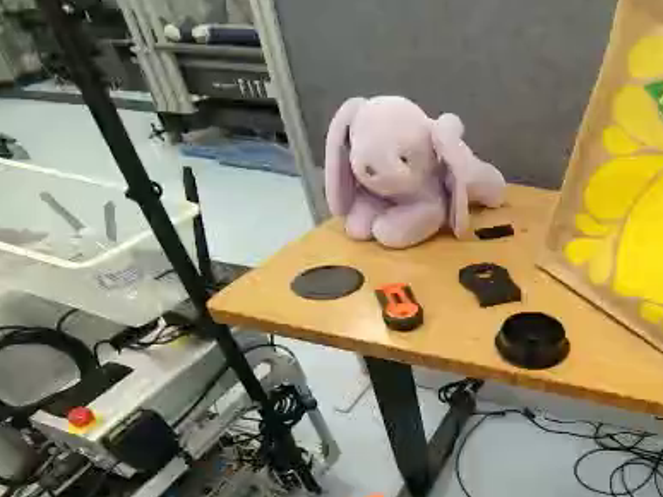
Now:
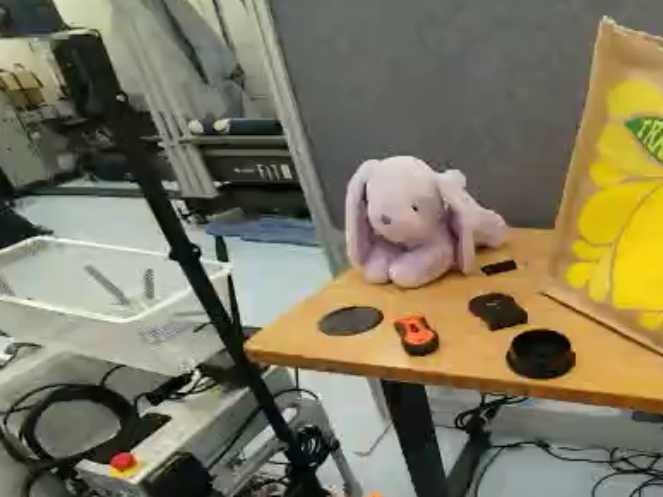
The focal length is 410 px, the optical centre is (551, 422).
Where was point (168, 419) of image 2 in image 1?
[130, 370]
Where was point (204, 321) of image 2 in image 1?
[168, 268]
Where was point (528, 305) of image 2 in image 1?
[523, 281]
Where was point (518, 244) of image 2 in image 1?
[517, 205]
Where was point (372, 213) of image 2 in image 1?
[356, 161]
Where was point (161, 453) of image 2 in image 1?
[122, 408]
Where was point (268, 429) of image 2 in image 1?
[238, 386]
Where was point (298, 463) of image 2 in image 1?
[272, 422]
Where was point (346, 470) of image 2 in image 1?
[323, 428]
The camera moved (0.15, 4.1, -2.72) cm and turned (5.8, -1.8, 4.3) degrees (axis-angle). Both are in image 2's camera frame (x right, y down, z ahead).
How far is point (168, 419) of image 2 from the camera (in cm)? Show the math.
Same point in image 1: (130, 370)
Lens distortion: too large to triangulate
Estimated depth ≈ 72.1 cm
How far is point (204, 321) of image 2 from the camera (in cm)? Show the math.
Same point in image 1: (168, 268)
Lens distortion: too large to triangulate
Estimated depth ≈ 66.5 cm
